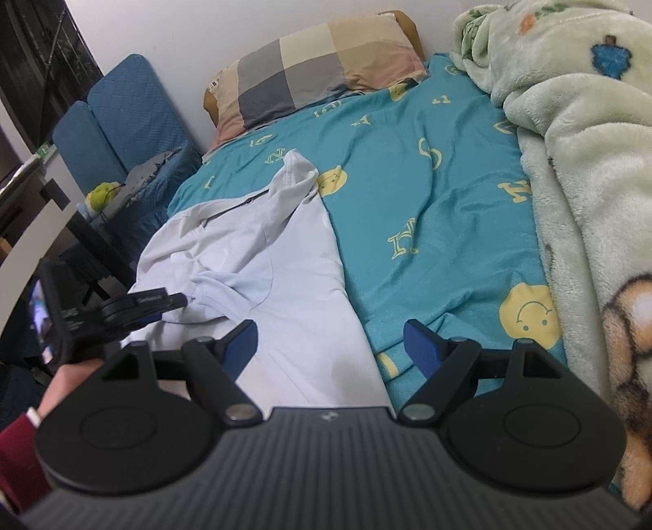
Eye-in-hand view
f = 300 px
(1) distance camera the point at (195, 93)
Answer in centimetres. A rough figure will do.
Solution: 110 cm
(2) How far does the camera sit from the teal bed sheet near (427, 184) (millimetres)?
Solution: 398 mm
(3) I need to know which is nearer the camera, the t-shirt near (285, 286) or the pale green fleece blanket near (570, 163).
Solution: the pale green fleece blanket
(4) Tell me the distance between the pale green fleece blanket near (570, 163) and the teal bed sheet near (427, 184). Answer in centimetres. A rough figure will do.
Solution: 23 cm
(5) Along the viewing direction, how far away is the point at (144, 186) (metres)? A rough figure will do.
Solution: 0.92 m
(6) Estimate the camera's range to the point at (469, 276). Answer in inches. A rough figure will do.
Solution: 11 in
